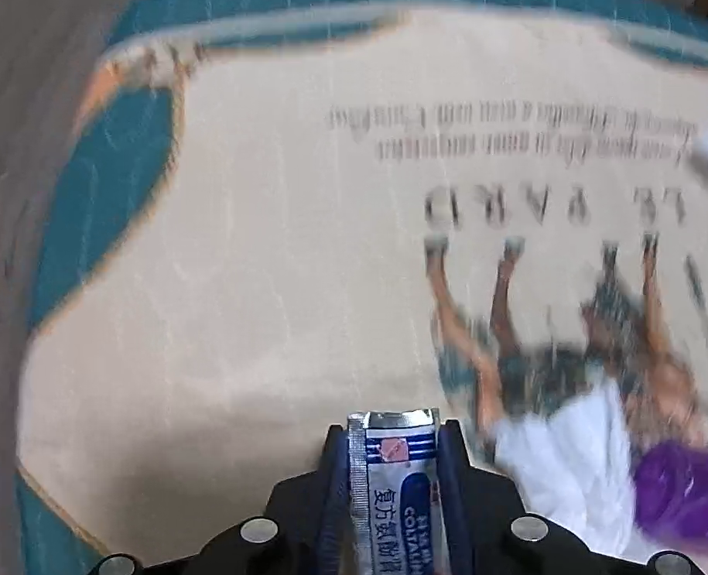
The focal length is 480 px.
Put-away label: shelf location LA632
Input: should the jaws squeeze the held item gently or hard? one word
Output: Gently
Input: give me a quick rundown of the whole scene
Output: A black gripper is holding a small blue-and-white package with Chinese text on it. Below is a cream and teal mat with upside-down printed text and a picture of legged figures. A crumpled white item and a shiny purple object are at the lower right.
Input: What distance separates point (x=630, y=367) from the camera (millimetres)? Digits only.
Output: 141
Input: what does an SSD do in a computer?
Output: Stores data on flash memory.
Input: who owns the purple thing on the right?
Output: Can't tell from the photo.
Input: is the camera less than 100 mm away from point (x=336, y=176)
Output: No.
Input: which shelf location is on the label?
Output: LA632
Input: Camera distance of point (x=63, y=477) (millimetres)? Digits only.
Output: 129
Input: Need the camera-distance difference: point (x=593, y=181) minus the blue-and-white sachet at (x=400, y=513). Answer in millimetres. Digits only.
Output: 59
